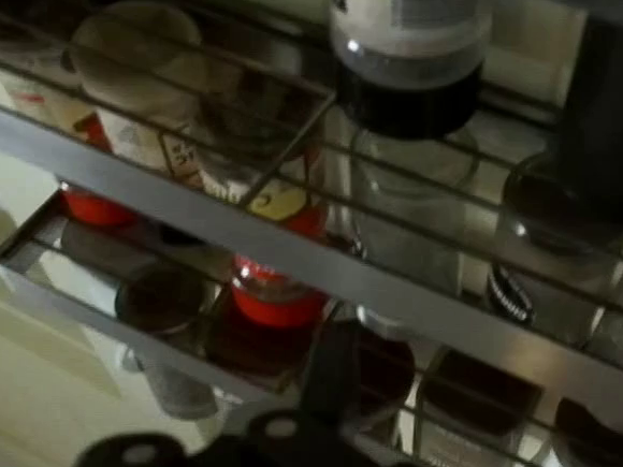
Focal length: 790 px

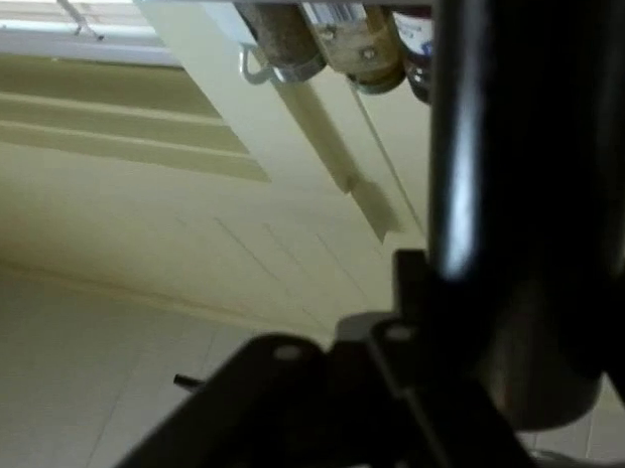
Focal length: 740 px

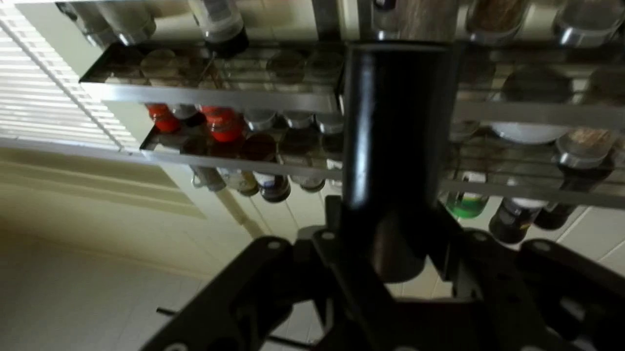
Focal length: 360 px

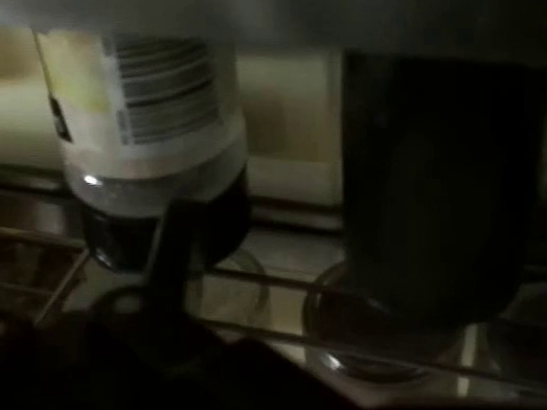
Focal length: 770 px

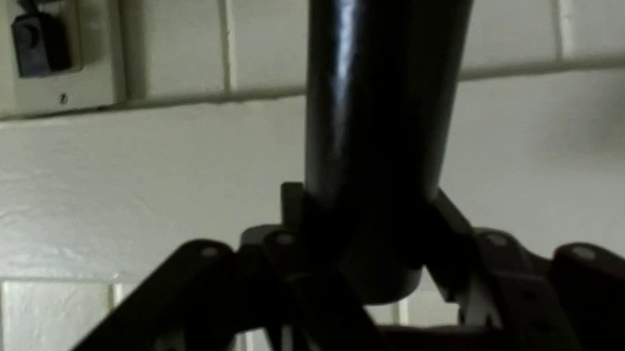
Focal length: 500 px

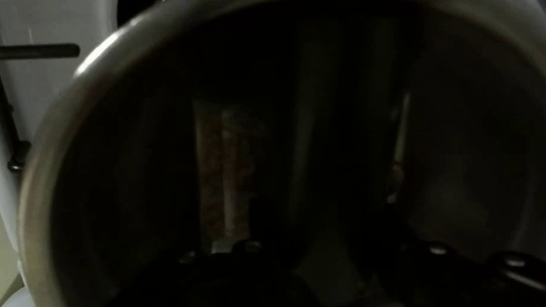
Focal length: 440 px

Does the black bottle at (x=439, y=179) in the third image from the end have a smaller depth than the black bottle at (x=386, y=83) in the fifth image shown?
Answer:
no
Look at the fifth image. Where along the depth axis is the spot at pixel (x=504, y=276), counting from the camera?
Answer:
approx. 10.8cm
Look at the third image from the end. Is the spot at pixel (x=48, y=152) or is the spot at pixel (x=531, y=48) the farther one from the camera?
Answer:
the spot at pixel (x=48, y=152)
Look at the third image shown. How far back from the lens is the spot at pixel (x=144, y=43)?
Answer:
approx. 45.1cm
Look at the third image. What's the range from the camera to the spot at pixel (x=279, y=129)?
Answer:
approx. 50.6cm
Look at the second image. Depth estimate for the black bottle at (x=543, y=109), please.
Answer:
approx. 11.5cm
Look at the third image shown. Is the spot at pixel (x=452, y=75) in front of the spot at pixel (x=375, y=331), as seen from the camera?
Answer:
no
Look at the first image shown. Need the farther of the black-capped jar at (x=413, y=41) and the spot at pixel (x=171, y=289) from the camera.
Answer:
the spot at pixel (x=171, y=289)
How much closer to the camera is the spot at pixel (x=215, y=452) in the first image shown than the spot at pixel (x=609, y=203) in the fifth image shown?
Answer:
11.6cm
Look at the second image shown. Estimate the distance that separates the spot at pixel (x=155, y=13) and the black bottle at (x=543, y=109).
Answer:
approx. 52.4cm
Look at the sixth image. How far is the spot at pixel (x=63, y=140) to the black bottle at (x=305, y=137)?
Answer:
approx. 6.5cm
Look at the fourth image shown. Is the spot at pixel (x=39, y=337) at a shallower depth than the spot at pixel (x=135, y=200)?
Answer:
yes
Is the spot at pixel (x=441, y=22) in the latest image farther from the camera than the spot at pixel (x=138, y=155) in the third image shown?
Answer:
no
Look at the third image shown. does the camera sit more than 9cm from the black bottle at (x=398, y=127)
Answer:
yes
